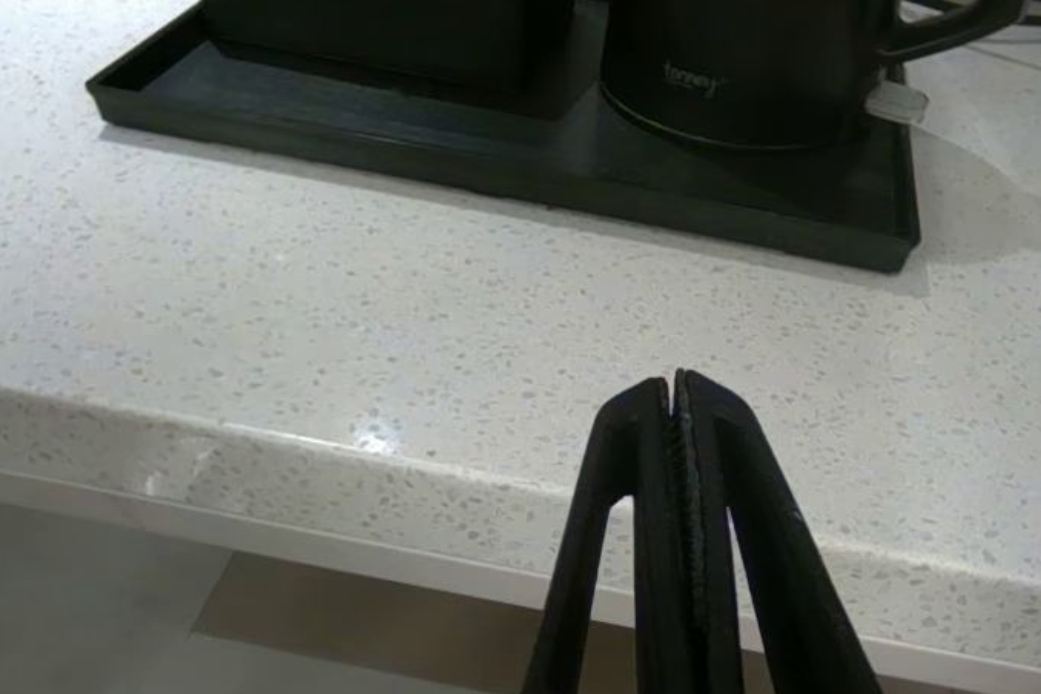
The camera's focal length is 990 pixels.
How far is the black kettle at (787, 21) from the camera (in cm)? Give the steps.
Actual size ≈ 17.9 cm
Opposite edges: (608, 21), (1014, 21)
Size in pixels = 1014 - 608 = 406 px
Depth = focal length × actual size / size in pixels = 990 × 17.9 / 406 = 43.6 cm
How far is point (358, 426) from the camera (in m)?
0.30
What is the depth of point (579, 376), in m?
0.33
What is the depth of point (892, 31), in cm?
44.1
